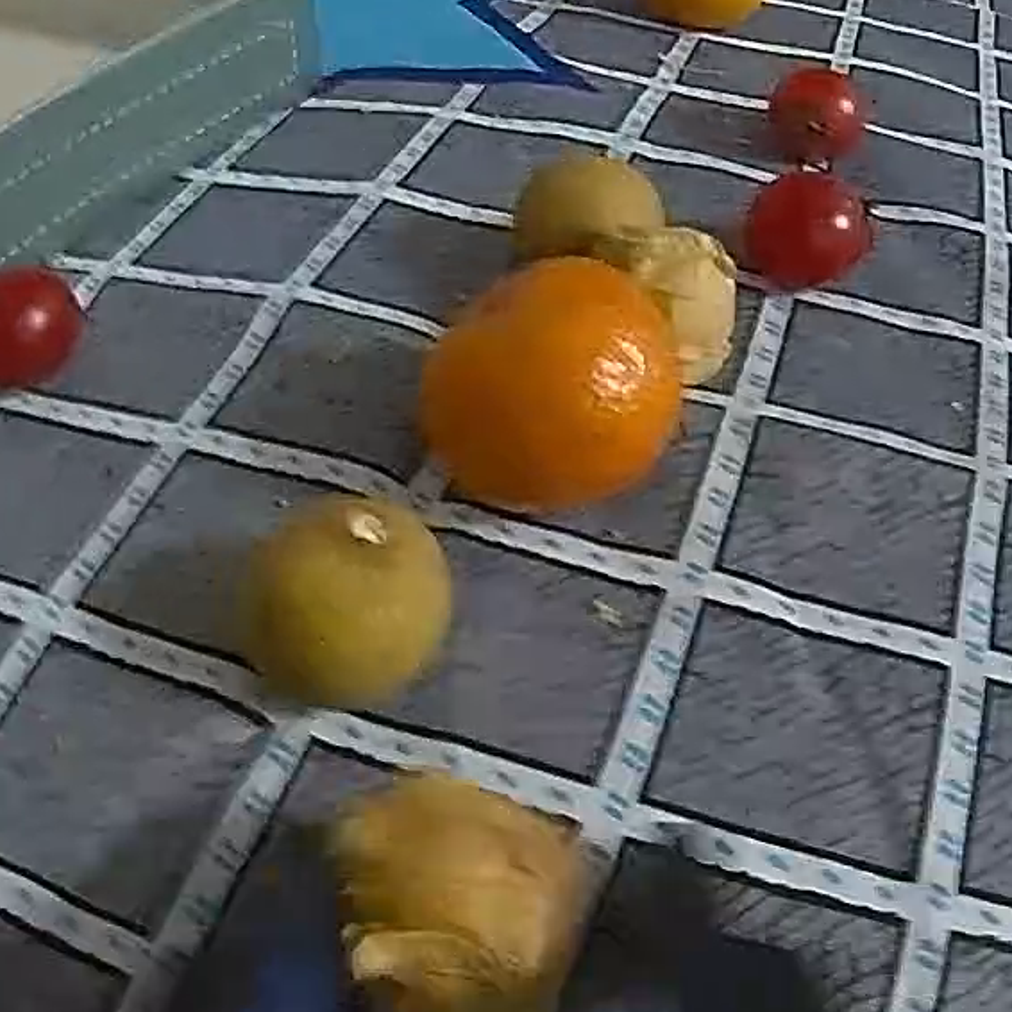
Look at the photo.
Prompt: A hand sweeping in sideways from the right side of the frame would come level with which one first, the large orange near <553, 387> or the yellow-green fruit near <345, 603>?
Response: the large orange

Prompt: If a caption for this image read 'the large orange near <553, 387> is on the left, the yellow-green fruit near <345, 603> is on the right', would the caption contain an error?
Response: yes

